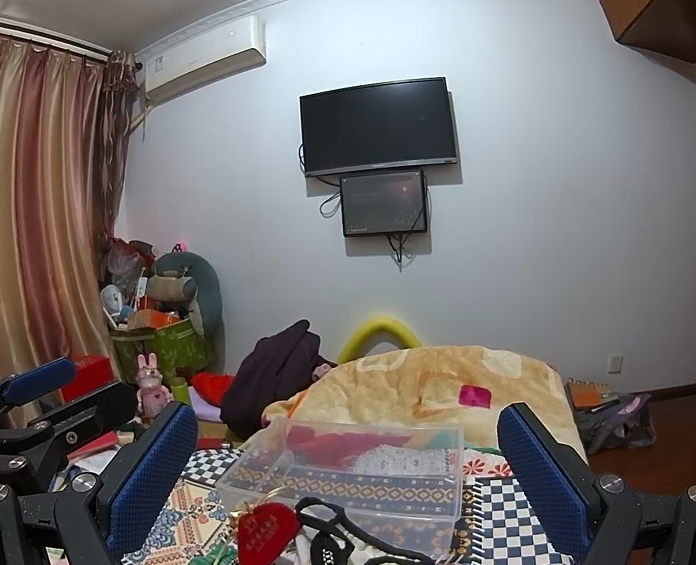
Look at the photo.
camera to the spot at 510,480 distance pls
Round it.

Close to 37 cm.

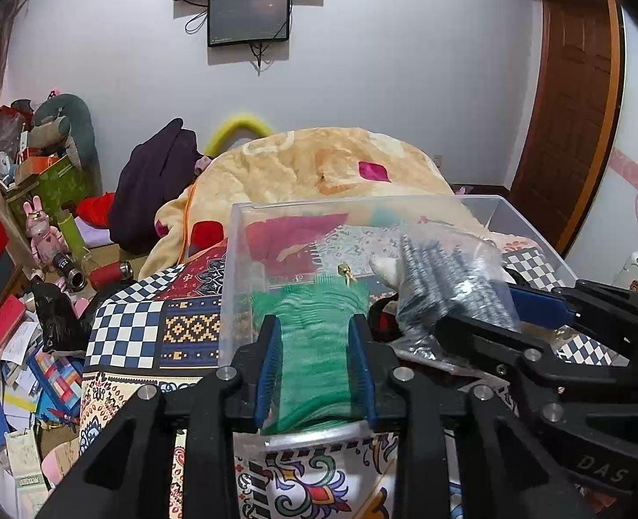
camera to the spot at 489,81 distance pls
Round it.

Close to 129 cm.

